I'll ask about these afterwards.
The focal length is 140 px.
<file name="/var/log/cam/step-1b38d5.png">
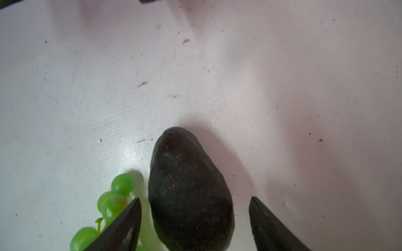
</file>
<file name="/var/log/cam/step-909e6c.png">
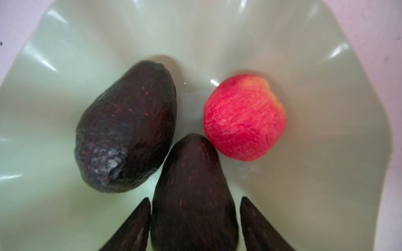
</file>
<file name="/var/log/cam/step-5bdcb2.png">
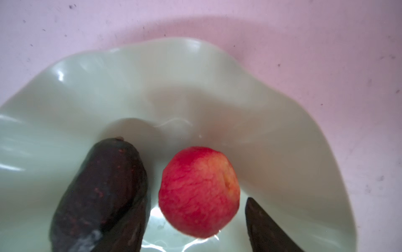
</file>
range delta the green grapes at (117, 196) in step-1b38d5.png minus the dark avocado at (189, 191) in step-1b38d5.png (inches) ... 1.1
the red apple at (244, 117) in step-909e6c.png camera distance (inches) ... 3.6
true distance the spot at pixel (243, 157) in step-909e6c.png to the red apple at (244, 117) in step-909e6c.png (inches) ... 1.1
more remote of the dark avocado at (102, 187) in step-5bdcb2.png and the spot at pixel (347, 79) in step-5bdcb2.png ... spot at pixel (347, 79) in step-5bdcb2.png
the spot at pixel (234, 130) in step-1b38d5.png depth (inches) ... 5.4
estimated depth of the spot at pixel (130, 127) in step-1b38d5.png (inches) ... 5.5
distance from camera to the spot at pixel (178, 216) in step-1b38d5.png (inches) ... 3.3
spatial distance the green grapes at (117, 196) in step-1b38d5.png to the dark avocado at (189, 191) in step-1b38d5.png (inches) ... 2.6
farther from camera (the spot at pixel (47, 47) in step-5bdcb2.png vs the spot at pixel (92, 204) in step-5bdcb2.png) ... spot at pixel (47, 47) in step-5bdcb2.png
